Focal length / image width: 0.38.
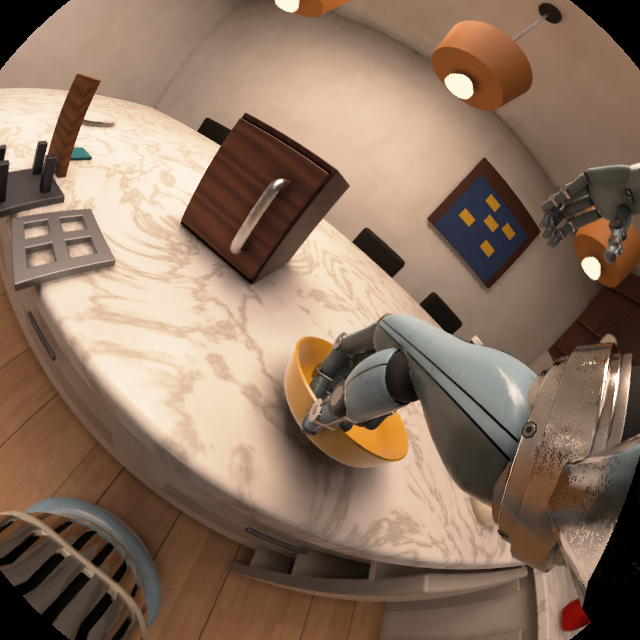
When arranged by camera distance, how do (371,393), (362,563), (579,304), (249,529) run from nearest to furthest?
(371,393) < (249,529) < (362,563) < (579,304)

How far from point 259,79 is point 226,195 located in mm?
2388

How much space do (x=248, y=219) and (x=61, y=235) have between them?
24.8 centimetres

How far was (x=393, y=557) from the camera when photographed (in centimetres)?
17.9

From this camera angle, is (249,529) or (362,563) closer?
(249,529)

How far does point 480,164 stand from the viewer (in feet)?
4.615

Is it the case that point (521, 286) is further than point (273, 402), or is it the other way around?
point (521, 286)

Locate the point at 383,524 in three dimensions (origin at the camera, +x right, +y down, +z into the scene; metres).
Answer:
(0.073, 0.234, 0.205)

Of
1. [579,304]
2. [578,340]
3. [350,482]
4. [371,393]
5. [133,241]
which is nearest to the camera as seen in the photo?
[371,393]

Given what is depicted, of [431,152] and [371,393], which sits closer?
[371,393]

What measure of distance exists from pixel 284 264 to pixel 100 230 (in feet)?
1.210

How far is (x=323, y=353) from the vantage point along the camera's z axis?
0.310 m

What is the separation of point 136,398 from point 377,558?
12.13 inches

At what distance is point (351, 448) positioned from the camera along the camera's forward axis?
0.569 feet

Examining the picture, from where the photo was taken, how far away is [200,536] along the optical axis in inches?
23.69

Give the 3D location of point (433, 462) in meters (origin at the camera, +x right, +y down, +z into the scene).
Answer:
(0.203, 0.255, 0.355)

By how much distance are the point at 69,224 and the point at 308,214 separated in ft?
1.166

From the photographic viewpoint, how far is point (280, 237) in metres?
0.335

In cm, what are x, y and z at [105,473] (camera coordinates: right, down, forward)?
(-80.0, 57.3, 52.9)

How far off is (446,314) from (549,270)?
134.1cm

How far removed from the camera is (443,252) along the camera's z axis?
184.4 cm

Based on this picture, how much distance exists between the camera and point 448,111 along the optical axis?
1307 millimetres

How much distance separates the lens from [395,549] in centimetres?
18.3
